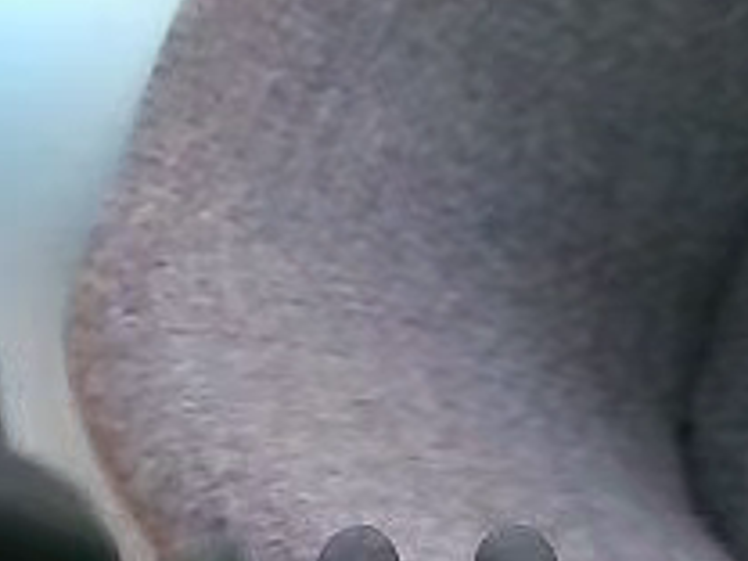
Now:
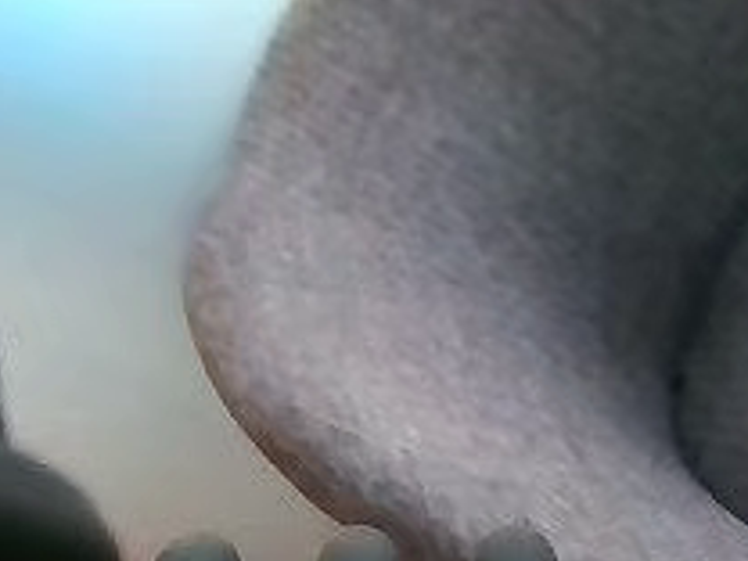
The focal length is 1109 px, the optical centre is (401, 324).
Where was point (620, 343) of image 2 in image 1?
[618, 389]
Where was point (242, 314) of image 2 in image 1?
[148, 378]
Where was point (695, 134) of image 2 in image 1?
[689, 135]
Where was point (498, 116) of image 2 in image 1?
[456, 118]
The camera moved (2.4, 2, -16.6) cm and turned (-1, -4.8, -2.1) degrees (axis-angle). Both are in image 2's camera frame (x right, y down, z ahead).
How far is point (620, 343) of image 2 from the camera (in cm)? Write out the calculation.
In image 1: (618, 389)
Lens distortion: small
With the camera's turn undone = (618, 389) rotated by (1, 4.8, 2.1) degrees = (714, 380)
Shift in x = 714 - 620 = 94 px
Pixels from centre = 714 - 401 = 313 px
Depth = (focal length · move right - pixels from centre · move ahead) / shift = (1109 · 2.4 - 313 · (-16.6)) / 94 = (2661.6 - (-5195.8)) / 94 = 7857.4 / 94 = 83.6 cm
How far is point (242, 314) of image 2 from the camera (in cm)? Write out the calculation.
In image 1: (148, 378)
Lens distortion: small
With the camera's turn undone = (148, 378) rotated by (1, 4.8, 2.1) degrees = (243, 350)
Shift in y = 350 - 314 = 36 px
Pixels from centre = 350 - 324 = 26 px
Depth = (focal length · move down - pixels from centre · move ahead) / shift = (1109 · 2 - 26 · (-16.6)) / 36 = (2218 - (-431.6)) / 36 = 2649.6 / 36 = 73.6 cm
